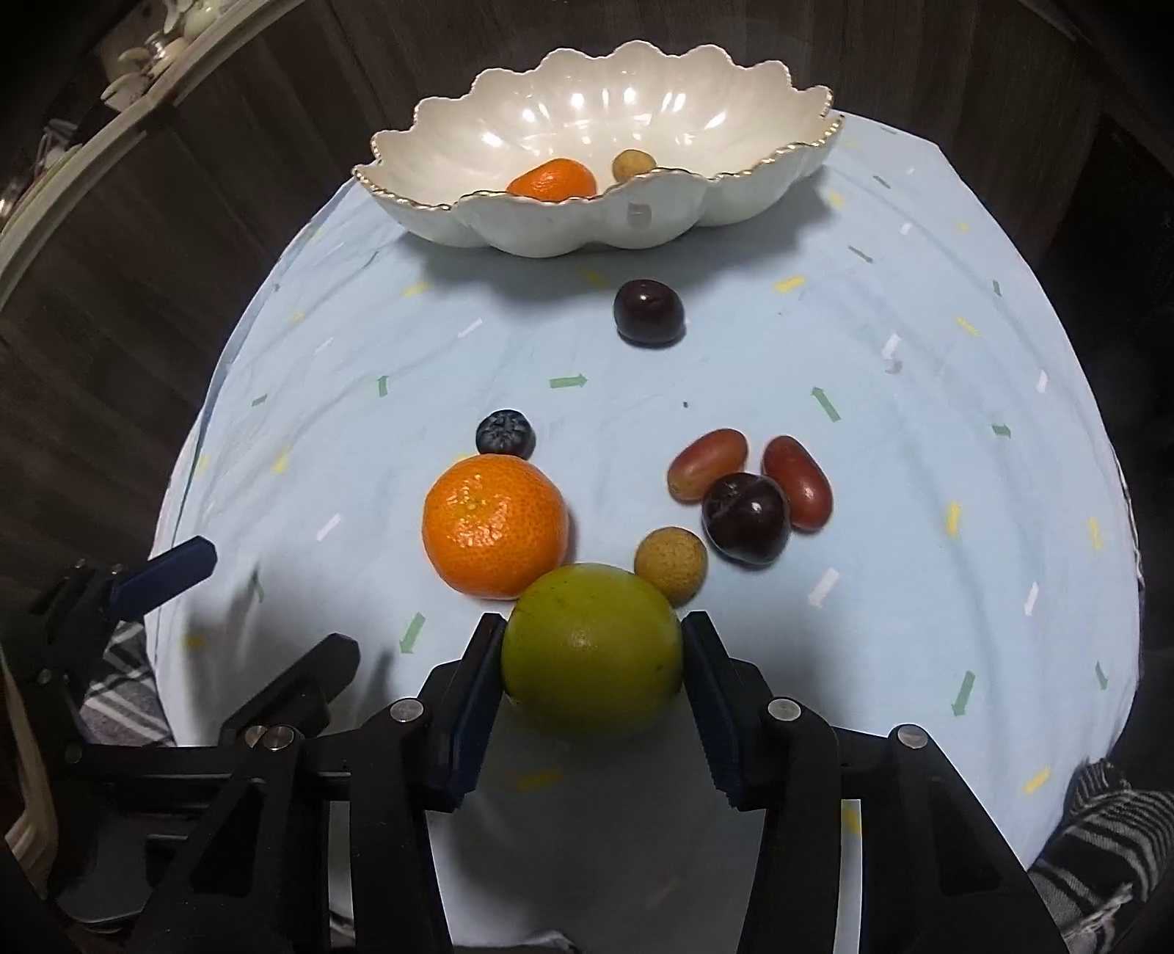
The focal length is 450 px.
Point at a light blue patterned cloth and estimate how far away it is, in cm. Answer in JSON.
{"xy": [870, 319], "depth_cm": 16.4}
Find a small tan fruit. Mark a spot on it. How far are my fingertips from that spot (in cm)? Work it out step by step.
Where the fingertips would meet: pixel (597, 630), depth ~ 12.9 cm
Small tan fruit: pixel (670, 558), depth ~ 12.5 cm
Ahead = object depth - fingertip depth = 12.5 - 12.9 = -0.4 cm
Right of the fingertips ~ 2.0 cm
Down from the fingertips ~ -2.2 cm
Distance = sqrt(ahead**2 + right**2 + down**2) = sqrt((-0.4)**2 + 2.0**2 + (-2.2)**2) = 3.0 cm
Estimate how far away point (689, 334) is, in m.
0.177
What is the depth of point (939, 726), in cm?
10.3
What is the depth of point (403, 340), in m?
0.202
